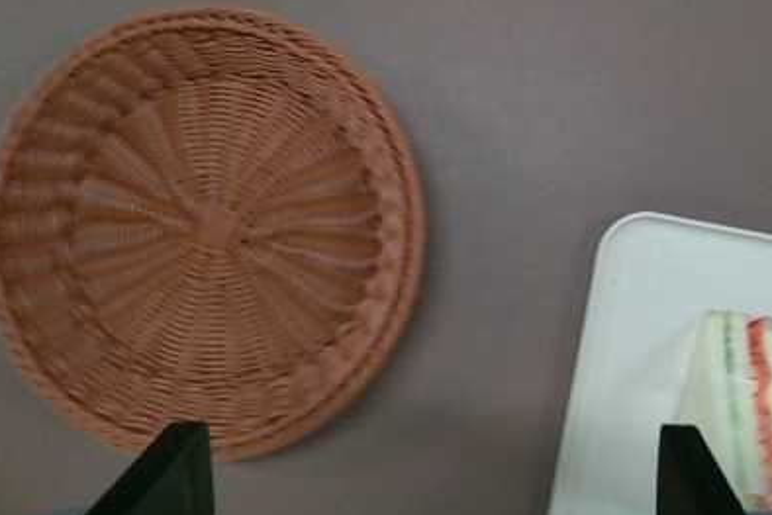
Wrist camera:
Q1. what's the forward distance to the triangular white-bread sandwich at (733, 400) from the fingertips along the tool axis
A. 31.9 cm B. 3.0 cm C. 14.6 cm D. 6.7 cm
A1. A

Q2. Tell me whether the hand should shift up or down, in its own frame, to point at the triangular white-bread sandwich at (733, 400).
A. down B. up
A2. A

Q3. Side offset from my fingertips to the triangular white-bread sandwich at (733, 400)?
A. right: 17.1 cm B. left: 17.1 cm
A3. A

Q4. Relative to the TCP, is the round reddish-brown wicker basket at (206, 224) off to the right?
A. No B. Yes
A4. A

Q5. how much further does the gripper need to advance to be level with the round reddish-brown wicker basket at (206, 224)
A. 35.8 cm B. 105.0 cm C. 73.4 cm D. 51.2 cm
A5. A

